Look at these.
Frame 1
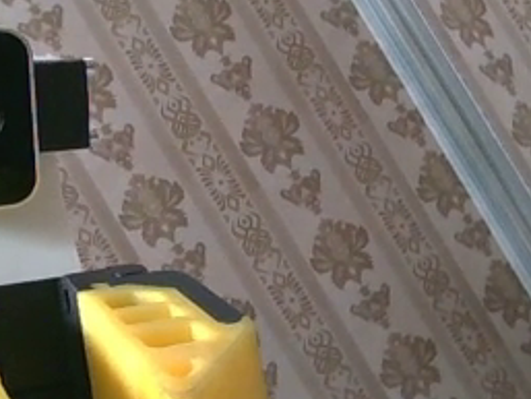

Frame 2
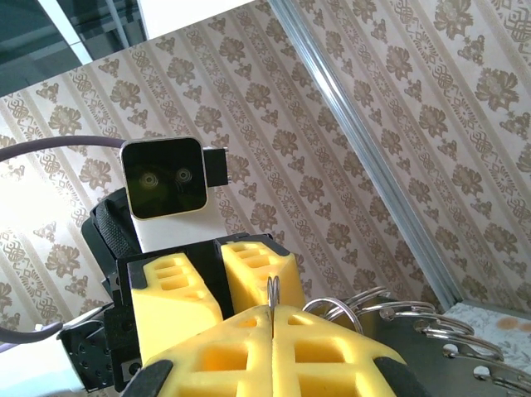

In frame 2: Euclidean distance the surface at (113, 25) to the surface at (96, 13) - 16.3 centimetres
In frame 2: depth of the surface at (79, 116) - 71.7 centimetres
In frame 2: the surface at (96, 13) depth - 261.0 centimetres
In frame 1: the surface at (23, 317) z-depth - 17.8 centimetres
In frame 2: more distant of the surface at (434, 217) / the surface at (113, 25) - the surface at (113, 25)
